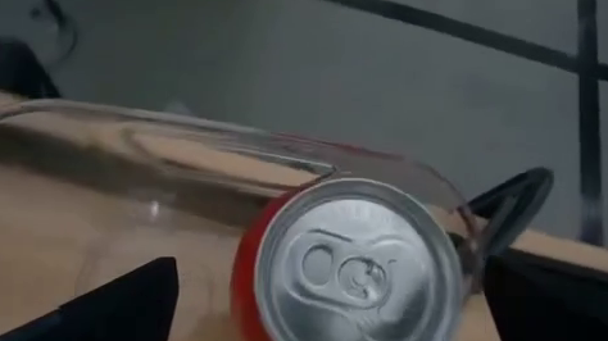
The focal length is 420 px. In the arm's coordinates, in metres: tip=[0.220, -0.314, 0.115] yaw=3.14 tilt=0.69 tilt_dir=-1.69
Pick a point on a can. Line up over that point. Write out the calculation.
Can: pixel (349, 281)
Going straight down, the gripper lands at: (315, 278)
Gap right in the image ~ 0.009 m
Gap up in the image ~ -0.001 m
Image right, in the arm's axes = (cos(yaw), sin(yaw)) = (cos(3.14), sin(3.14)) = (-1.000, 0.002)
Image up, in the arm's axes = (-sin(yaw), cos(yaw)) = (-0.002, -1.000)
Move = gap right * image right + gap up * image up = 0.009 * (-1.000, 0.002) + (-0.001) * (-0.002, -1.000) = (-0.009, 0.001) m
Target = tip + move = (0.220, -0.314) + (-0.009, 0.001) = (0.211, -0.313) m
Distance to move = sqrt((-0.009)**2 + 0.001**2) = 0.009 m
Lined up already (within 0.02 m)? 0.009 < 0.02, so yes
